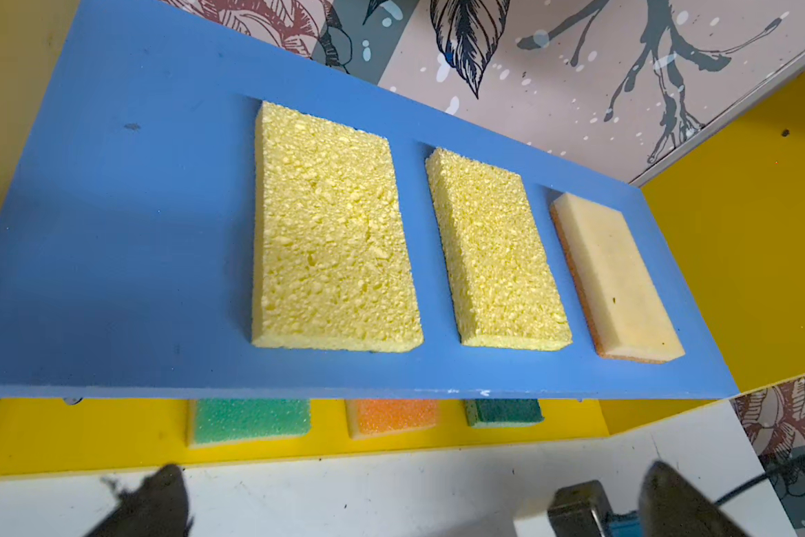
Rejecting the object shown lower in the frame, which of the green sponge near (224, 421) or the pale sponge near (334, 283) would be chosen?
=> The pale sponge.
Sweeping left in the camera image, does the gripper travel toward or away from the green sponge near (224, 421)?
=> Toward.
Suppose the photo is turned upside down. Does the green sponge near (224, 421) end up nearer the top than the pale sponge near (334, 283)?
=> Yes.
